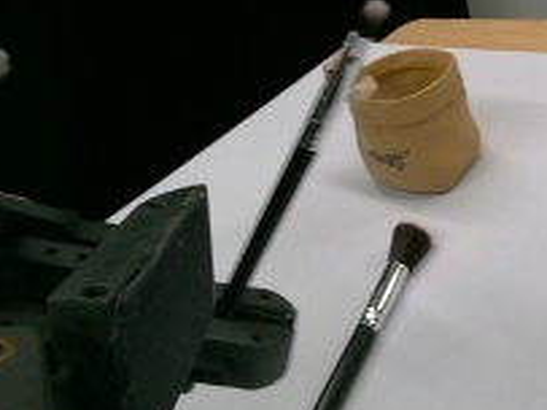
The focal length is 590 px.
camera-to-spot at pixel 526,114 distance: 0.410 m
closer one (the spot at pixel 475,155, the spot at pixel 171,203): The spot at pixel 171,203
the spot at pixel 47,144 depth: 1.041 m
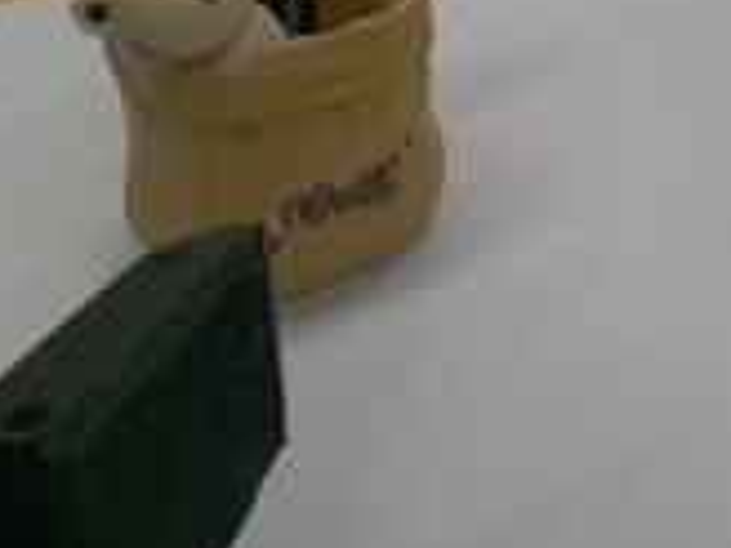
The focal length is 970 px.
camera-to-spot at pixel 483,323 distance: 0.256 m
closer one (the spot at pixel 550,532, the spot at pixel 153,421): The spot at pixel 153,421
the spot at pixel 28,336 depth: 0.267 m
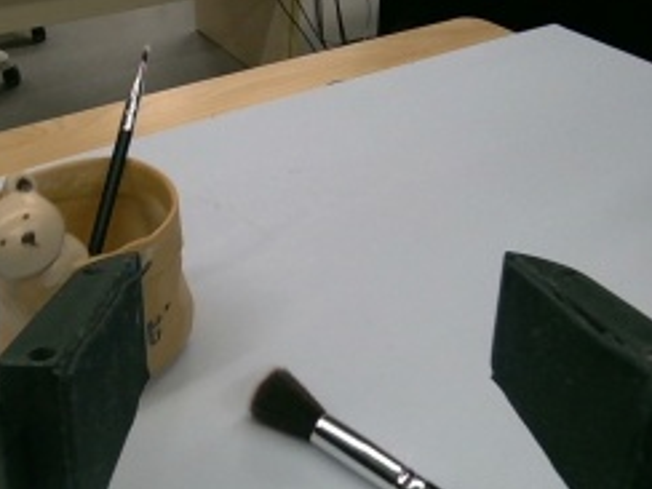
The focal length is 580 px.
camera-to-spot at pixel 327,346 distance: 0.274 m
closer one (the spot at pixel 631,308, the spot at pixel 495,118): The spot at pixel 631,308
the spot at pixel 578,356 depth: 0.083 m
